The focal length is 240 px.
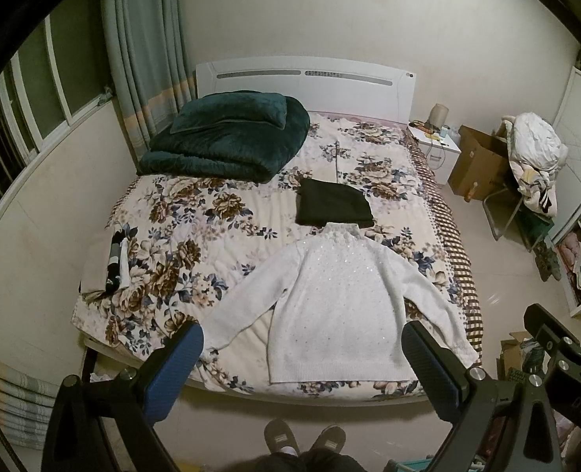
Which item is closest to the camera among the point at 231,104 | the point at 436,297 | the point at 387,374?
the point at 387,374

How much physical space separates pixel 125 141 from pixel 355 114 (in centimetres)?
168.1

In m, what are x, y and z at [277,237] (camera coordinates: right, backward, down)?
(-0.046, -0.887, 0.006)

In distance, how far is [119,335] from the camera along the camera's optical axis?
2.103ft

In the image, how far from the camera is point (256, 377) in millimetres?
603

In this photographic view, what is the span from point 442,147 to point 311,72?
1.144m

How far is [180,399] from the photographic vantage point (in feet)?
2.857

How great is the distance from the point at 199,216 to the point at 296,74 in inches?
53.28

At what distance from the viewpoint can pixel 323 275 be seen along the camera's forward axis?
2.560ft

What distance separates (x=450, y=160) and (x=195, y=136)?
183.4cm

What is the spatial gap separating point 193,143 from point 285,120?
20.86 inches

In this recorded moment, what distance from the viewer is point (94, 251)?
76.3 cm

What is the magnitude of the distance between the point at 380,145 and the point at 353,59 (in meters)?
0.779

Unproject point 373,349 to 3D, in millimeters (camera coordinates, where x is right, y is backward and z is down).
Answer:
(248, -629, 337)

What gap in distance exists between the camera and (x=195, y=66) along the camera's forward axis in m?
1.506

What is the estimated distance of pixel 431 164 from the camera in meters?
1.619

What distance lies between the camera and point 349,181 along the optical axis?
110.6 cm

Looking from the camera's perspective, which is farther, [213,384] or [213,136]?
[213,136]

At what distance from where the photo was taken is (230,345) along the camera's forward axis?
0.659 metres

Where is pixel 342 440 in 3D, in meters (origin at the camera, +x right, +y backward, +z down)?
(0.229, -0.794, 0.945)

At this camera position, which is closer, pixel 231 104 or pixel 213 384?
pixel 213 384

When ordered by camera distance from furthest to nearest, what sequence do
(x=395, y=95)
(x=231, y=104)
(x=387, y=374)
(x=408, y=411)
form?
(x=395, y=95) > (x=231, y=104) > (x=408, y=411) > (x=387, y=374)

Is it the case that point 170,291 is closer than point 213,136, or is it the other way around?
point 170,291
